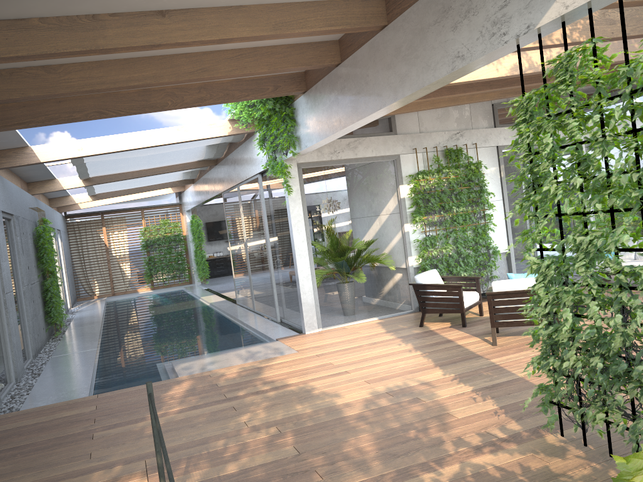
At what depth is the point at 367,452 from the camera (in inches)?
159

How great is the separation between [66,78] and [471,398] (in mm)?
4708

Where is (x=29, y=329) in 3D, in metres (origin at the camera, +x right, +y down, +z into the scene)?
(-4.96, 1.50, 9.44)

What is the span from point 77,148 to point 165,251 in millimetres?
12362

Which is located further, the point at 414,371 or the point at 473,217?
the point at 473,217

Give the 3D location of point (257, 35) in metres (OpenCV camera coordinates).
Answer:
(-0.54, -1.73, 4.69)

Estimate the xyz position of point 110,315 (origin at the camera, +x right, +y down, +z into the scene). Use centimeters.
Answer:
(-571, 201, 1505)

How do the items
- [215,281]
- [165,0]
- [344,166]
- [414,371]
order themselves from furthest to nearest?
[215,281] > [344,166] > [414,371] > [165,0]

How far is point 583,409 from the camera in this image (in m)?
3.57

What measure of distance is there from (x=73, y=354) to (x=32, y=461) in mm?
5087

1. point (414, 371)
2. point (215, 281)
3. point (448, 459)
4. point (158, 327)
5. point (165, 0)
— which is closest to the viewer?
point (448, 459)

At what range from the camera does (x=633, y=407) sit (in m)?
3.23

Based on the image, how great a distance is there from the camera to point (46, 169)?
430 inches

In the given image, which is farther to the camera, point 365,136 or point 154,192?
point 154,192

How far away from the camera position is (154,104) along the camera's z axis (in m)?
6.61

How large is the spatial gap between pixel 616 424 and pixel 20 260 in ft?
30.2

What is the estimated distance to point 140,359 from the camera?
8767mm

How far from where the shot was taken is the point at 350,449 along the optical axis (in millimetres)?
4117

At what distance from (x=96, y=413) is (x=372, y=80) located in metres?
4.45

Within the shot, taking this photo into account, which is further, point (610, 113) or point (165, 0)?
point (165, 0)

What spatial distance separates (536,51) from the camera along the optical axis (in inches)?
294

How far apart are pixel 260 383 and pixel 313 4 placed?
3940 mm

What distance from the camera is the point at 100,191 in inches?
621
